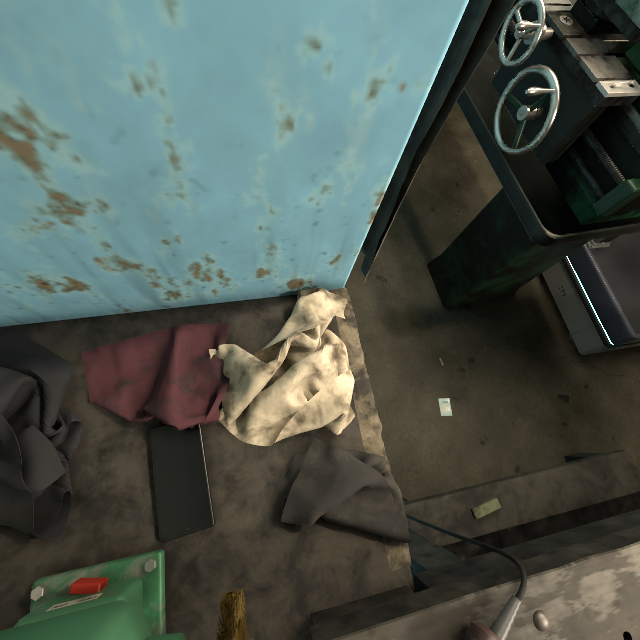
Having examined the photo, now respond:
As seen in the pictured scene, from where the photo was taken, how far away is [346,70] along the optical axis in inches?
9.77

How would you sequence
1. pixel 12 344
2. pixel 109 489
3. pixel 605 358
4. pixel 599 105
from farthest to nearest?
pixel 605 358
pixel 599 105
pixel 12 344
pixel 109 489

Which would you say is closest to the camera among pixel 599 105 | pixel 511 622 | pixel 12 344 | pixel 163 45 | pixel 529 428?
pixel 163 45

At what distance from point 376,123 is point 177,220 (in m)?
0.234

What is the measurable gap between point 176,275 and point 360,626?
48.4cm

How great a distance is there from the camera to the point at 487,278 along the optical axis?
1196 millimetres

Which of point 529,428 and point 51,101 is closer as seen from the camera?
point 51,101

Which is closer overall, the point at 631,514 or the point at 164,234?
the point at 164,234

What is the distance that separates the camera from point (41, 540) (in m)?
0.425

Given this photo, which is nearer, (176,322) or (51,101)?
(51,101)

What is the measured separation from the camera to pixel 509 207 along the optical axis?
1.052 m

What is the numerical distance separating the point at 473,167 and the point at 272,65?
1.879 metres

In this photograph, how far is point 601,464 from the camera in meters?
1.054

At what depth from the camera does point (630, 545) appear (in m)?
0.407

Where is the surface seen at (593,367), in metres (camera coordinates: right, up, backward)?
(1.191, -0.207, -1.413)

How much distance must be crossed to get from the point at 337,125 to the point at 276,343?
35.7cm

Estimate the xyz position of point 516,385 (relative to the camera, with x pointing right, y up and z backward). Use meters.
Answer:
(0.808, -0.269, -1.334)

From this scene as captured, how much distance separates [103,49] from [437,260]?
1.401m

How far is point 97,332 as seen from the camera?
1.740 ft

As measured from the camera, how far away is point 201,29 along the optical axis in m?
0.208

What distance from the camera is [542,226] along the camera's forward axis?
84.1cm

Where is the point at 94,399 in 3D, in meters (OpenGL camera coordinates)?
(-0.339, -0.120, -0.488)

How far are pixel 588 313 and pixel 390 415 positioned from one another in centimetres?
92.4
